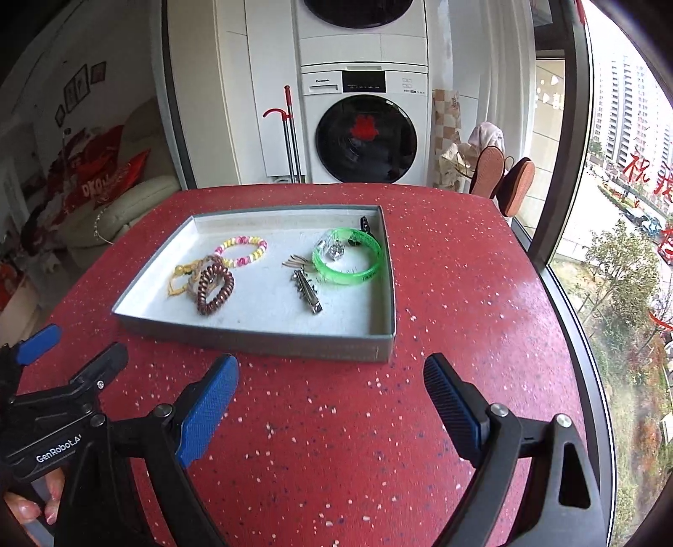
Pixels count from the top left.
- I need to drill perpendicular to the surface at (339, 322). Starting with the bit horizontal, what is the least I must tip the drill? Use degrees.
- Roughly 89°.
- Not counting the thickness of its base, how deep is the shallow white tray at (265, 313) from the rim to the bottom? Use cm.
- Roughly 3 cm.
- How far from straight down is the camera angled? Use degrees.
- Roughly 50°.
